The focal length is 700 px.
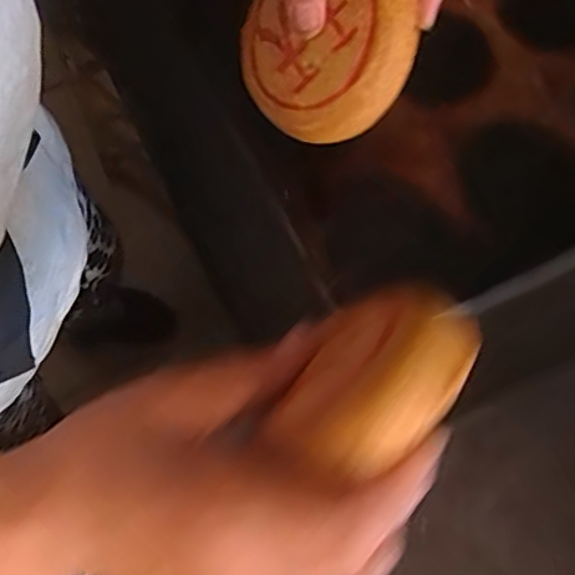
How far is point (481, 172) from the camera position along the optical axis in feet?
1.451

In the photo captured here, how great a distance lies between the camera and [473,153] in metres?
0.448

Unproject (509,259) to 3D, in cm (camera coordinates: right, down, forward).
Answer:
(12.5, -1.8, 41.6)

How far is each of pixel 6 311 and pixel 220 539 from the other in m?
0.242

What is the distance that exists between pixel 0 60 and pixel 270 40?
0.140 m

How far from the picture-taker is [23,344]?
0.445m

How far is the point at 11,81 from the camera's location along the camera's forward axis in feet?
0.976

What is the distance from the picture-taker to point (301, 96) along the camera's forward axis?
0.349 metres

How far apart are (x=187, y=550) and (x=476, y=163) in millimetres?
307

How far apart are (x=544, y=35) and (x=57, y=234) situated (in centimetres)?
36.4

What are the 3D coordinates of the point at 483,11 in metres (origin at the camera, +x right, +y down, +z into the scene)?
(0.134, -0.191, 0.484)

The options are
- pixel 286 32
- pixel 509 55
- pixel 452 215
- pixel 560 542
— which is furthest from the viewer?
pixel 560 542

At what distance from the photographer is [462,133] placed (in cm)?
45.2

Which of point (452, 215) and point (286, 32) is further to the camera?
point (452, 215)

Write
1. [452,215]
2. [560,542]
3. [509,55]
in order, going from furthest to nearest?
[560,542], [509,55], [452,215]

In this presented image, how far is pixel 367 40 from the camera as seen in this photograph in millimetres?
324

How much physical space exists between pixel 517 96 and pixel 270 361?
0.297m

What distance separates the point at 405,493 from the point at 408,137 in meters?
0.275

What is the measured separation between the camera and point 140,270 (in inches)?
49.73

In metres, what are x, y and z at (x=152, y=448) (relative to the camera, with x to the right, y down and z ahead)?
(-0.047, 0.055, 0.242)

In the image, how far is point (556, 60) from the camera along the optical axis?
1.589 feet
